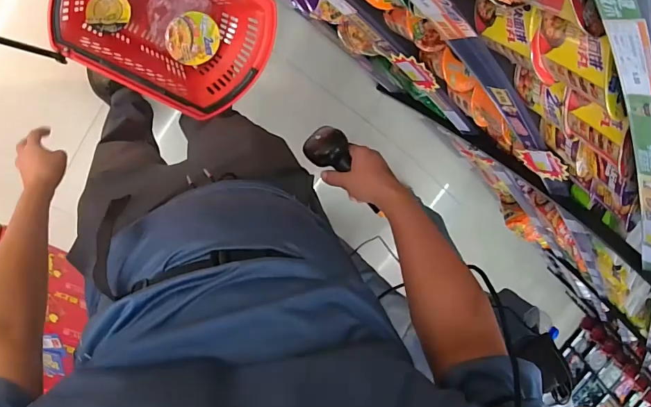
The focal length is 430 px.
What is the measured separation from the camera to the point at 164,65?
38.19 inches

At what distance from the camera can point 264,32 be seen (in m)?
0.860

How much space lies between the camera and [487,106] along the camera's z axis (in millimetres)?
862

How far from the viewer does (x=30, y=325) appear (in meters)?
0.335

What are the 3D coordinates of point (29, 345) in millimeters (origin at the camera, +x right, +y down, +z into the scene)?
(-274, 144, 321)

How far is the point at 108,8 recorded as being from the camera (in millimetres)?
818

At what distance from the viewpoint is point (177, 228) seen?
1.302 feet

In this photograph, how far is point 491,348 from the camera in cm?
39.0

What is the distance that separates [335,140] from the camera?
61.8 centimetres

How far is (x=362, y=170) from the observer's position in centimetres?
58.9

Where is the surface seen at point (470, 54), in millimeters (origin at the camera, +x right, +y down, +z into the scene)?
(225, -209, 579)
